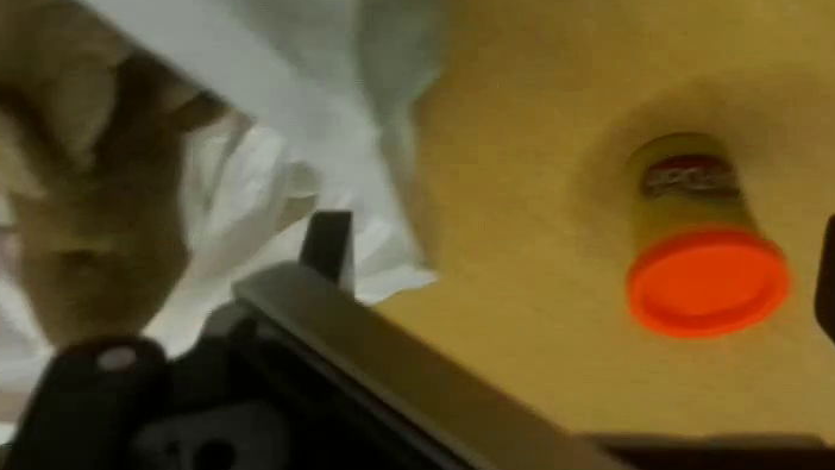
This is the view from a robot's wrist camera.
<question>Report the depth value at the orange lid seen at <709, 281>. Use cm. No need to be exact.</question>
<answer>27 cm.</answer>
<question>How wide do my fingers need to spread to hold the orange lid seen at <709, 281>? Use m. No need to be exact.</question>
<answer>Approximately 0.05 m.</answer>
